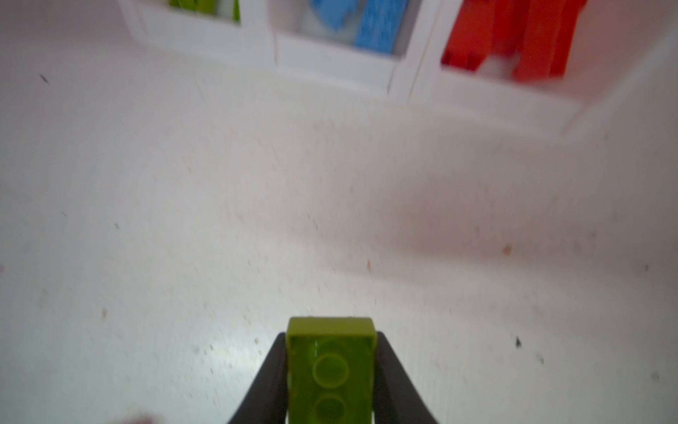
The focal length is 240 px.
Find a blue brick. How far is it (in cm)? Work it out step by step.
Pixel: (382, 15)
Endpoints: (362, 17), (398, 28)
Size in the image = √((398 − 362)² + (28 − 17)²) = 38 px
Physical size ≈ 3.1 cm
Depth = focal length × physical size ÷ size in the image = 240 × 3.1 ÷ 38 = 19.6 cm
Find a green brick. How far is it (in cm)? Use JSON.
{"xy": [330, 345], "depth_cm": 7.9}
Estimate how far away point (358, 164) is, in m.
0.208
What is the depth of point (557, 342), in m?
0.180
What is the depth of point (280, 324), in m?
0.202
